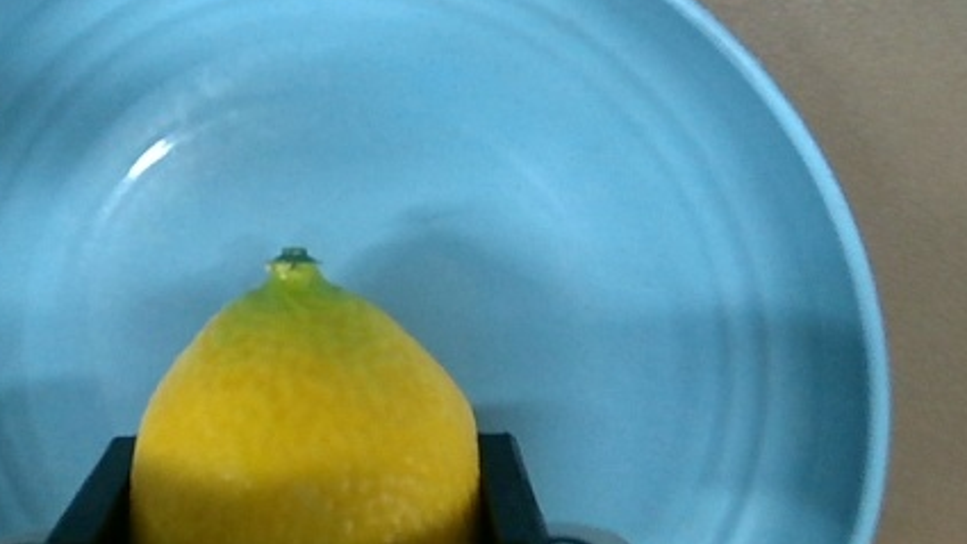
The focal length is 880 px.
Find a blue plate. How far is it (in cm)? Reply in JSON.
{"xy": [399, 71], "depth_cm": 16.8}
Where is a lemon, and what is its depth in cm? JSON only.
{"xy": [303, 488], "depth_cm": 12.1}
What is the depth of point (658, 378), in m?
0.17
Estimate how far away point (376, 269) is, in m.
0.18
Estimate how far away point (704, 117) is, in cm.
15.3
